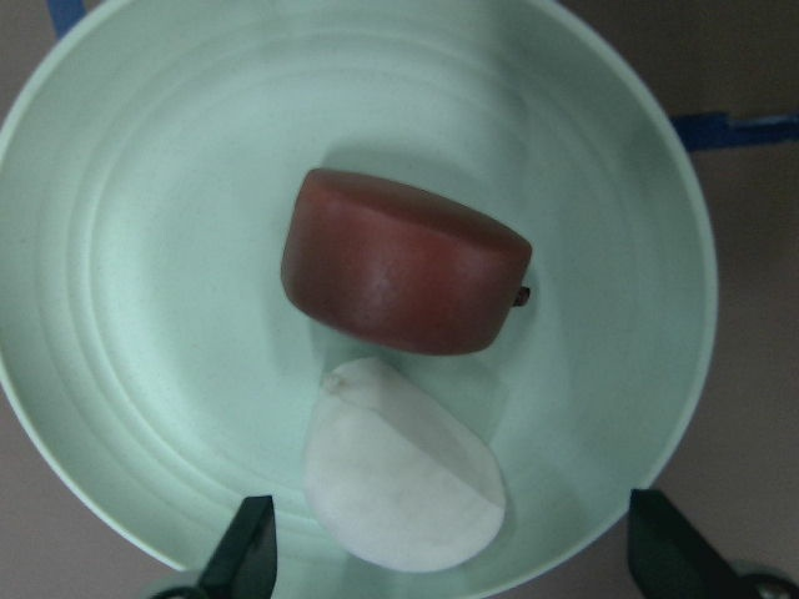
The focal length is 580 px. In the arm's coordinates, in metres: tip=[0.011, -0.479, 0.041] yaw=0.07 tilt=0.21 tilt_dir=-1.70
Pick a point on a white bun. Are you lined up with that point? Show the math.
White bun: pixel (402, 488)
Where the gripper would land: (446, 488)
Gap right in the image: about -0.013 m
Gap up in the image: about 0.003 m
Image right, in the arm's axes = (cos(yaw), sin(yaw)) = (cos(0.07), sin(0.07)) = (0.998, 0.070)
Image up, in the arm's axes = (-sin(yaw), cos(yaw)) = (-0.070, 0.998)
Move = gap right * image right + gap up * image up = -0.013 * (0.998, 0.070) + 0.003 * (-0.070, 0.998) = (-0.013, 0.002) m
Target = tip + move = (0.011, -0.479) + (-0.013, 0.002) = (-0.002, -0.477) m
Distance to move = sqrt((-0.013)^2 + 0.002^2) = 0.013 m
Lined up (within 0.02 m)? 0.013 < 0.02, so yes
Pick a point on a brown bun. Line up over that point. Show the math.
Brown bun: pixel (400, 262)
Where the gripper would land: (446, 488)
Gap right in the image: about -0.011 m
Gap up in the image: about 0.073 m
Image right, in the arm's axes = (cos(yaw), sin(yaw)) = (cos(0.07), sin(0.07)) = (0.998, 0.070)
Image up, in the arm's axes = (-sin(yaw), cos(yaw)) = (-0.070, 0.998)
Move = gap right * image right + gap up * image up = -0.011 * (0.998, 0.070) + 0.073 * (-0.070, 0.998) = (-0.016, 0.072) m
Target = tip + move = (0.011, -0.479) + (-0.016, 0.072) = (-0.005, -0.407) m
Distance to move = sqrt((-0.016)^2 + 0.072^2) = 0.074 m
Already lined up (within 0.02 m)? 0.074 >= 0.02, so no
